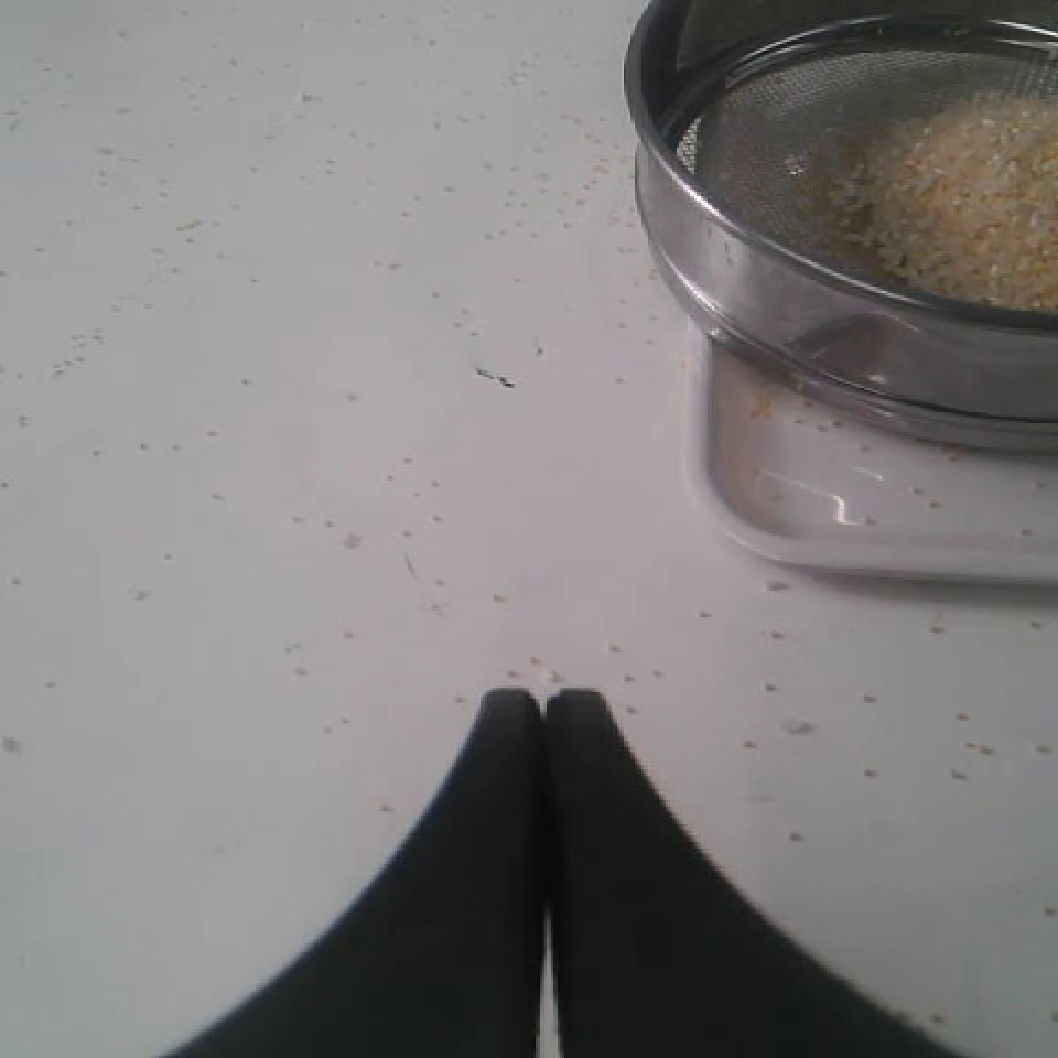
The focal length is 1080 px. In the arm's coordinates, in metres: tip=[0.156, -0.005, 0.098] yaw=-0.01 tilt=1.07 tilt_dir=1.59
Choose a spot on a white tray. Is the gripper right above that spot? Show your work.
White tray: at (816, 490)
Where the gripper would land: (562, 1041)
Gap right in the picture ≈ 0.069 m
Gap up in the picture ≈ 0.129 m
Picture right, in the arm's axes = (cos(yaw), sin(yaw)) = (cos(-0.01), sin(-0.01)) = (1.000, -0.010)
Picture up, in the arm's axes = (-sin(yaw), cos(yaw)) = (0.010, 1.000)
Move = gap right * picture right + gap up * picture up = 0.069 * (1.000, -0.010) + 0.129 * (0.010, 1.000) = (0.070, 0.128) m
New position = tip + move = (0.156, -0.005) + (0.070, 0.128) = (0.226, 0.123) m
Distance to move = sqrt(0.070^2 + 0.128^2) = 0.146 m
Lined up (within 0.02 m)? 0.146 >= 0.02, so no
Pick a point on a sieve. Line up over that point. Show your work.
Sieve: at (757, 98)
Where the gripper would land: (562, 1041)
Gap right in the picture ≈ 0.072 m
Gap up in the picture ≈ 0.288 m
Picture right, in the arm's axes = (cos(yaw), sin(yaw)) = (cos(-0.01), sin(-0.01)) = (1.000, -0.010)
Picture up, in the arm's axes = (-sin(yaw), cos(yaw)) = (0.010, 1.000)
Move = gap right * picture right + gap up * picture up = 0.072 * (1.000, -0.010) + 0.288 * (0.010, 1.000) = (0.075, 0.287) m
New position = tip + move = (0.156, -0.005) + (0.075, 0.287) = (0.231, 0.282) m
Distance to move = sqrt(0.075^2 + 0.287^2) = 0.297 m
Lined up before the move (within 0.02 m)? 0.297 >= 0.02, so no
